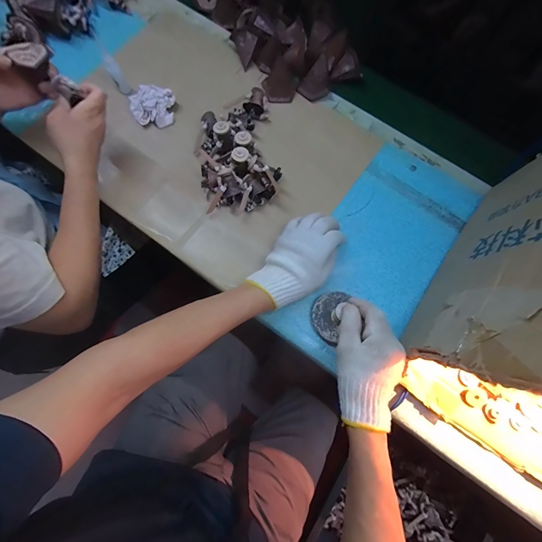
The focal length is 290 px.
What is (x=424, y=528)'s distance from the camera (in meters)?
0.601

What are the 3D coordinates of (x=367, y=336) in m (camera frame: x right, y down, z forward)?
(0.121, 0.082, 0.367)

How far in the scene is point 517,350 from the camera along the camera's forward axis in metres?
0.245

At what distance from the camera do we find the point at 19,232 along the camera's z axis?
435 millimetres

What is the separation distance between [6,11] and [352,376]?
0.922 metres

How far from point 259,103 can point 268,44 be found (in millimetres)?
123

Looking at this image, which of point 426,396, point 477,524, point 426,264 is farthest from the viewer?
point 477,524

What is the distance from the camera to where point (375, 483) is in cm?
32.6

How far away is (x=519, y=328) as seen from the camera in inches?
10.27

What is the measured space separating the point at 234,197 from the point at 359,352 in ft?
1.027

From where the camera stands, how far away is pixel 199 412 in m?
0.557

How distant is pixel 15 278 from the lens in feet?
1.153

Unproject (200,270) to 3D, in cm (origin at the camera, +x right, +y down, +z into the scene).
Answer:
(-11.5, -0.1, 47.5)

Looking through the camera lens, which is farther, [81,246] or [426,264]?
[426,264]

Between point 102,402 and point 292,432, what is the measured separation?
1.335 ft

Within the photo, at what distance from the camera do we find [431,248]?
496 millimetres

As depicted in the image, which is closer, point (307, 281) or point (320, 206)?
point (307, 281)

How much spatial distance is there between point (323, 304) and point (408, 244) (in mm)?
187

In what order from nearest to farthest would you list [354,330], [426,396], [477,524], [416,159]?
[354,330] → [426,396] → [416,159] → [477,524]

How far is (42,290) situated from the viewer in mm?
371

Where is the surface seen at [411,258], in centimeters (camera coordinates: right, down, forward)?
(23.7, -2.1, 49.3)

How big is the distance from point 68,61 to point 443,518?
122.8 cm

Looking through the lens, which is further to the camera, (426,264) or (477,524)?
(477,524)
